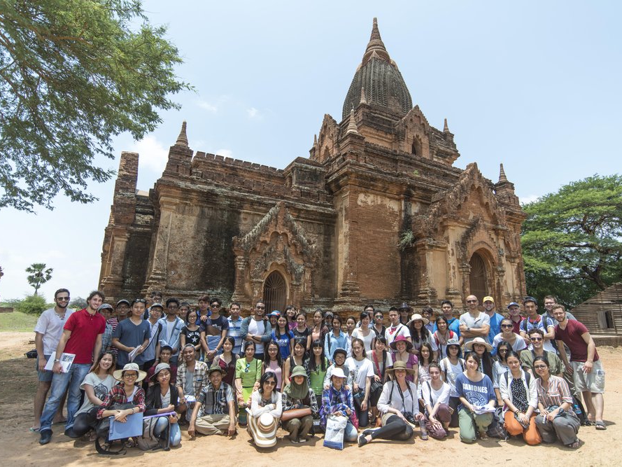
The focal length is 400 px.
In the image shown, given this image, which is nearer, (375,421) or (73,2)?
(375,421)

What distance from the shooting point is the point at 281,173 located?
17.3 metres

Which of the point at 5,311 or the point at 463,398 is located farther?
the point at 5,311

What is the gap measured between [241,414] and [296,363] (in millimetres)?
1239

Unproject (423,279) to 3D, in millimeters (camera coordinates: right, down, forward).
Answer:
(4099, 1675, 14475)

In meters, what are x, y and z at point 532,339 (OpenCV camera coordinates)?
(3.81, 1.83, 6.83)

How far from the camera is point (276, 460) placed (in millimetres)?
5544

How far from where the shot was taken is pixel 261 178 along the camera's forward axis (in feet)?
55.8

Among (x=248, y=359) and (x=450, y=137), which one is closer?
(x=248, y=359)

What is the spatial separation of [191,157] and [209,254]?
11.0ft

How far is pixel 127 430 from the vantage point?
576 cm

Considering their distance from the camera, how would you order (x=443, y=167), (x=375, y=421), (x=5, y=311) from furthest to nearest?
(x=5, y=311) → (x=443, y=167) → (x=375, y=421)

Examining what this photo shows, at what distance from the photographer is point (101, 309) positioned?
749 cm

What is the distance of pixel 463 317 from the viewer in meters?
7.99

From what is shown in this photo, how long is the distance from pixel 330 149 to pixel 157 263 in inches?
502

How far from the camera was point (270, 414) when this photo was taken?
6133 mm

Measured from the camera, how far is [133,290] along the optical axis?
14260mm

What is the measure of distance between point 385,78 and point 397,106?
2.01 m

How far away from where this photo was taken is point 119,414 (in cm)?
570

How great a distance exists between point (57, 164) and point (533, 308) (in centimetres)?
1301

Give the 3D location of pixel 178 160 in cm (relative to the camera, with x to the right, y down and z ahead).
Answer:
(-440, -241, 1338)

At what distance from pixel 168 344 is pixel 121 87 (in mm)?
7559

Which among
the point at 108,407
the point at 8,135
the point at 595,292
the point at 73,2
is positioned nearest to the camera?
the point at 108,407
